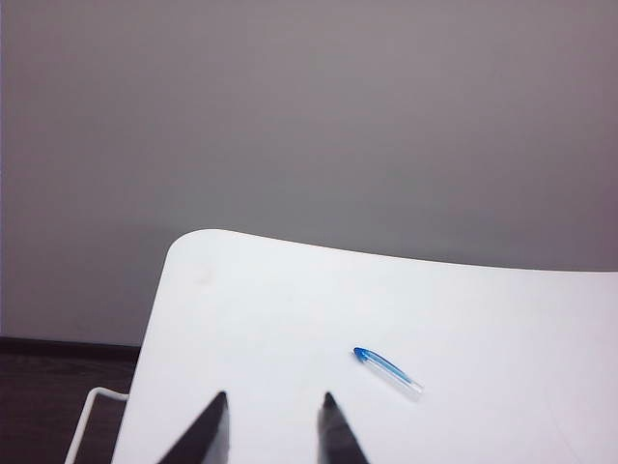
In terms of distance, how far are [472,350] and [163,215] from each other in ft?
1.874

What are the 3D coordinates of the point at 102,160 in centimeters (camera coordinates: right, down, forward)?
(-34.3, -11.6, 70.6)

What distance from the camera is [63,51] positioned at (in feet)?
1.982

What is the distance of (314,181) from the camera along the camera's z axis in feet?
2.410

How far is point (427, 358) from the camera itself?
0.388 metres

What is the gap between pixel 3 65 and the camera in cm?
61.1

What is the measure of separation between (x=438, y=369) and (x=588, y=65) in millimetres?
534

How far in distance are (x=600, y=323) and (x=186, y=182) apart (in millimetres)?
608

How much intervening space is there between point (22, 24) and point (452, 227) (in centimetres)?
73.0

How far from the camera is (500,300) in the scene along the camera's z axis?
1.542 ft

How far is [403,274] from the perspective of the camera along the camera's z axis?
0.479 metres

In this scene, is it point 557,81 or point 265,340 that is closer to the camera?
point 265,340

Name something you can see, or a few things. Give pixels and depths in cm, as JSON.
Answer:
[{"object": "cap", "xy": [386, 369], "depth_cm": 36.9}]

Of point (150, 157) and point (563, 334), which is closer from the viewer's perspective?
point (563, 334)

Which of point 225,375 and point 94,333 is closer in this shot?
point 225,375

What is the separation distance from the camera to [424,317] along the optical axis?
429mm

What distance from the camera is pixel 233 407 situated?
1.047 ft

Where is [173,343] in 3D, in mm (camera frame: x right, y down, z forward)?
(-116, 89, 354)
